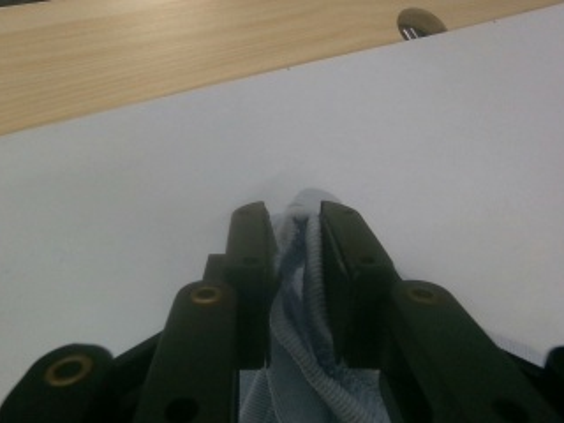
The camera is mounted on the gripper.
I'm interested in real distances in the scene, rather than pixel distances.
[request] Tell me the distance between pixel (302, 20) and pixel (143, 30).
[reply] 119 mm
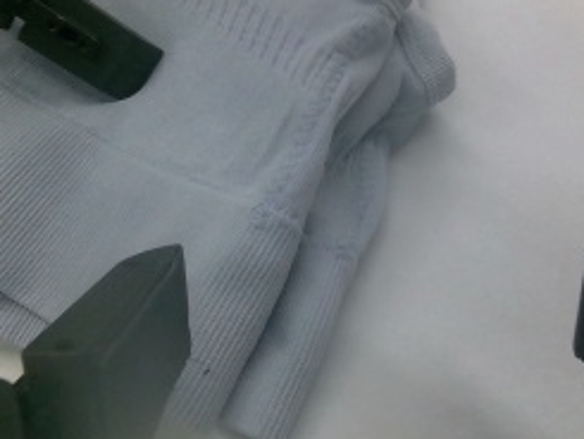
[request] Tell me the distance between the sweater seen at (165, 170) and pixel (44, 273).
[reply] 46 mm
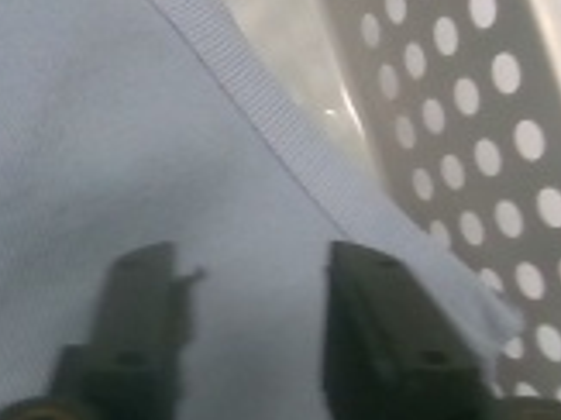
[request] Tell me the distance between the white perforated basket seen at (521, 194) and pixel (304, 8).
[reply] 94 mm
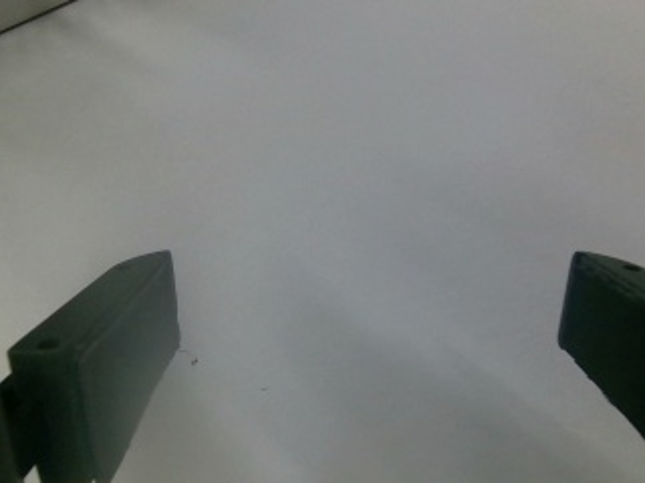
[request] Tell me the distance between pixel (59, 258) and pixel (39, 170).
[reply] 63 mm
